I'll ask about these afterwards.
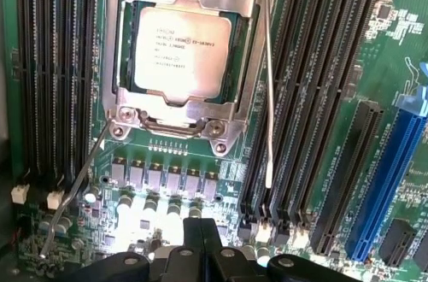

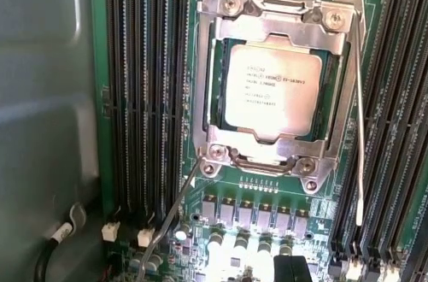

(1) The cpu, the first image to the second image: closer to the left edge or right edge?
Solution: right edge
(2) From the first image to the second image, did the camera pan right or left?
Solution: left
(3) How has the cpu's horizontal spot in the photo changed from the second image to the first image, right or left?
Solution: left
